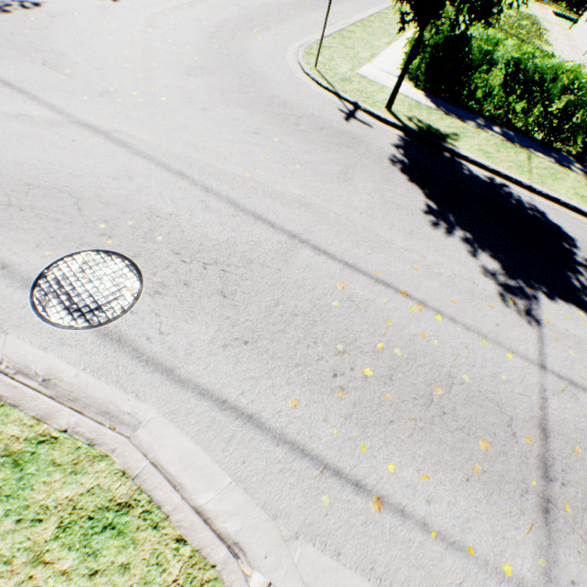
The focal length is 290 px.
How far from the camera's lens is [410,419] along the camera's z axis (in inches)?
135

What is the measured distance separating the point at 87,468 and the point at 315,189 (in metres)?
5.08

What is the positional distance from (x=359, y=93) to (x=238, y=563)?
1015 centimetres

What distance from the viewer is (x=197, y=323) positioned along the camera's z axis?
3.56 m

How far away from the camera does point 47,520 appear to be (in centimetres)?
228

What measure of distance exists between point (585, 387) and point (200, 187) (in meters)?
6.60

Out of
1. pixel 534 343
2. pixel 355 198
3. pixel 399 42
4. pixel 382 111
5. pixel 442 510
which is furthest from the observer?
pixel 399 42

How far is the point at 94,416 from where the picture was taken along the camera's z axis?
2.81 m

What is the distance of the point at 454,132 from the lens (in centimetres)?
821

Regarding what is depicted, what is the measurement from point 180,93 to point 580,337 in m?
8.96

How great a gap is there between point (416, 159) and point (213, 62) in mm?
5774

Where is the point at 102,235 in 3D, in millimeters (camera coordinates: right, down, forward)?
(-2568, -782, 3941)

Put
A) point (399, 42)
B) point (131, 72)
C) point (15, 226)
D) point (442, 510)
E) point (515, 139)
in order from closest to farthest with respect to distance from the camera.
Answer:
point (442, 510) → point (15, 226) → point (131, 72) → point (515, 139) → point (399, 42)

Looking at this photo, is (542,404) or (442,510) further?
(542,404)

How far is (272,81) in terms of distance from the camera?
7.75 meters

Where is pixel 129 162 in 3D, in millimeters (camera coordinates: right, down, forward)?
(-2700, -2155, 4840)

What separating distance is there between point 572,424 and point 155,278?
5.78m

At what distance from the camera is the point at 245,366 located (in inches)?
133

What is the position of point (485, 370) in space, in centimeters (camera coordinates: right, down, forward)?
(265, 106, 405)

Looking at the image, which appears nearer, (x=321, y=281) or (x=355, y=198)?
(x=321, y=281)

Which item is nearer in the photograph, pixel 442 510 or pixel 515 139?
pixel 442 510

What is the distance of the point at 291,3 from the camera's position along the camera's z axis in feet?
40.9

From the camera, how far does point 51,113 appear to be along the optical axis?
512 centimetres
